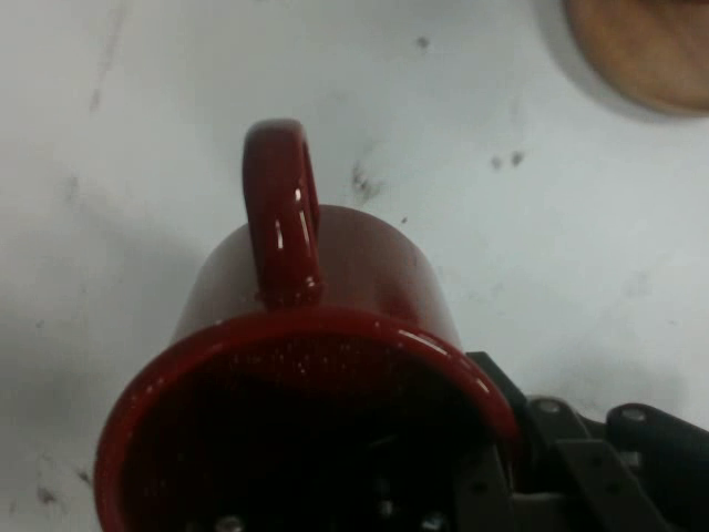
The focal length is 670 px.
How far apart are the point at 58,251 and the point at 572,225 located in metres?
0.271

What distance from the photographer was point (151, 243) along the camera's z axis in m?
0.348

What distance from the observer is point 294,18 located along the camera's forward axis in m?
0.353

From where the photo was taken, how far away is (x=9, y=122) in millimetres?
340

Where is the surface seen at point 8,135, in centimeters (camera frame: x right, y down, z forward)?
(-17.4, -6.5, 34.0)

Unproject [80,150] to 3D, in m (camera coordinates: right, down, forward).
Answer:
(-0.140, -0.059, 0.344)

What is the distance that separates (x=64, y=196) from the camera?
1.126 feet

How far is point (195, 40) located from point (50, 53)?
72 mm

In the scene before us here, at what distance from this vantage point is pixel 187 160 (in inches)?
13.73

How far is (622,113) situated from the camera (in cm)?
37.0

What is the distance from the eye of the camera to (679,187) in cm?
37.4

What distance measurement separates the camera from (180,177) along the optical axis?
348 mm

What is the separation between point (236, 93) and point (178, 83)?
0.029 m

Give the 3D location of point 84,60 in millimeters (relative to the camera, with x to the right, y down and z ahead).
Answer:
(-137, -104, 343)

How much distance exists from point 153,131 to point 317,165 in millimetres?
86

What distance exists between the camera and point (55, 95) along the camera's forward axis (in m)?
0.342

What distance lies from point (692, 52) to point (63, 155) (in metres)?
0.336

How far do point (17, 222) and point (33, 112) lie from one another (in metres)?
0.056
